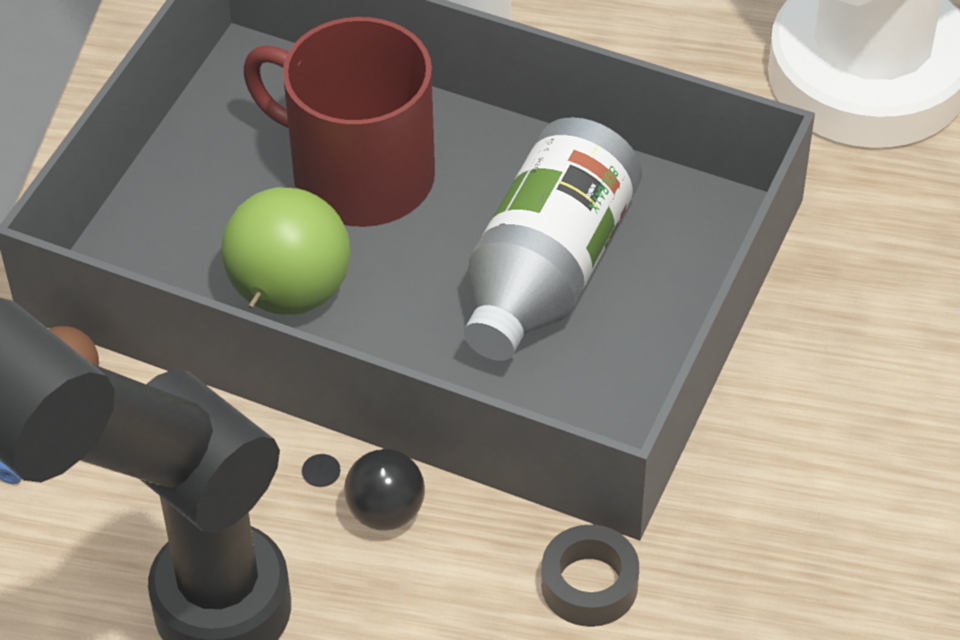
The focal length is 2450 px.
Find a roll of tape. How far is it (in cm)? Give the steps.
Pixel: (593, 548)
Endpoints: (586, 626), (593, 525)
Size in the image = sqrt((593 - 586)^2 + (626 - 525)^2) = 101 px
Physical size ≈ 5.4 cm
Depth = focal length * physical size / size in the image = 2450 * 5.4 / 101 = 131.0 cm
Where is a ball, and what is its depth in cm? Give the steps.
Pixel: (384, 489)
Endpoints: (384, 449), (384, 530)
Size in the image = 530 - 449 = 81 px
Physical size ≈ 4.2 cm
Depth = focal length * physical size / size in the image = 2450 * 4.2 / 81 = 127.0 cm
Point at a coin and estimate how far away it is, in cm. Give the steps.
Pixel: (321, 470)
Endpoints: (302, 470), (340, 470)
Size in the image = 340 - 302 = 38 px
Physical size ≈ 2.1 cm
Depth = focal length * physical size / size in the image = 2450 * 2.1 / 38 = 135.4 cm
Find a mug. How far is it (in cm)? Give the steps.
Pixel: (355, 86)
Endpoints: (322, 25), (390, 221)
Size in the image = sqrt((390 - 322)^2 + (221 - 25)^2) = 207 px
Physical size ≈ 11.9 cm
Depth = focal length * physical size / size in the image = 2450 * 11.9 / 207 = 140.8 cm
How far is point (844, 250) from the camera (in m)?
1.41
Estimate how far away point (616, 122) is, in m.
1.45
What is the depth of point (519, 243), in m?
1.33
